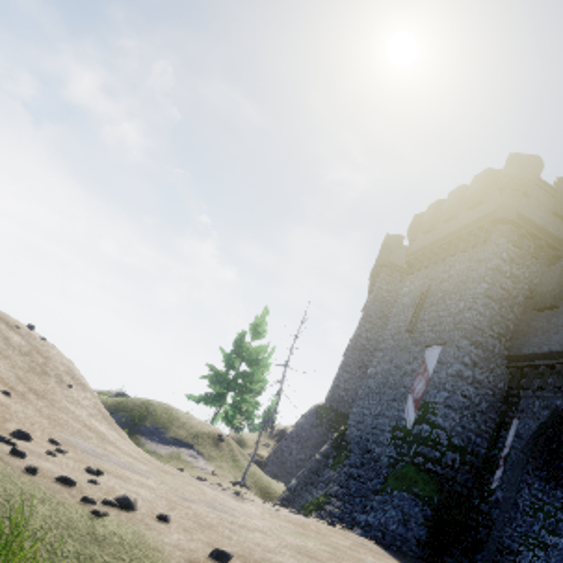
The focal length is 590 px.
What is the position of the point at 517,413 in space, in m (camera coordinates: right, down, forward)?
(9.25, 5.17, 21.86)

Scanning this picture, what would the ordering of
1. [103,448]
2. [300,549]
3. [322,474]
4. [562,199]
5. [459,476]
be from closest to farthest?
[300,549]
[103,448]
[459,476]
[562,199]
[322,474]

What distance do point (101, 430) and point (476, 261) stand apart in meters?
17.1

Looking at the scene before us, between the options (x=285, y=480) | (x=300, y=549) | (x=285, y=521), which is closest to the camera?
(x=300, y=549)

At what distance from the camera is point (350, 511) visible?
2407 centimetres

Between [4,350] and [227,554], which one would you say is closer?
[227,554]

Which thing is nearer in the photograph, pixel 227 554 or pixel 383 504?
pixel 227 554

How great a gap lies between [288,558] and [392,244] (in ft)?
155

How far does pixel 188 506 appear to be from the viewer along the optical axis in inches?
430

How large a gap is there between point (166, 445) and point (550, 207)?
69.7 ft

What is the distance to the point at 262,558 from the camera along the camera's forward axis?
8581 millimetres

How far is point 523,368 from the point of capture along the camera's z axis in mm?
22604

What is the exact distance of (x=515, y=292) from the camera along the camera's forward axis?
2427 cm

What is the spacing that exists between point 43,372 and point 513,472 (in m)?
15.3

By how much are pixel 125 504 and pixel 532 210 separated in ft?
71.0

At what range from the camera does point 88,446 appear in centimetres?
1303

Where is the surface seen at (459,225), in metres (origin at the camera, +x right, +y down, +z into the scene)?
(8.97, -2.75, 28.41)

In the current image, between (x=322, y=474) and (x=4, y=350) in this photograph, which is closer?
(x=4, y=350)

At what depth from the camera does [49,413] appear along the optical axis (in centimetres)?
1389

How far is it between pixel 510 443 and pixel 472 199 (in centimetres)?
1180

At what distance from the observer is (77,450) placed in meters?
12.0

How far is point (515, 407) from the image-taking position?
72.7 feet

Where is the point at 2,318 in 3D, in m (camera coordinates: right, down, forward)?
(-7.39, 1.04, 18.07)
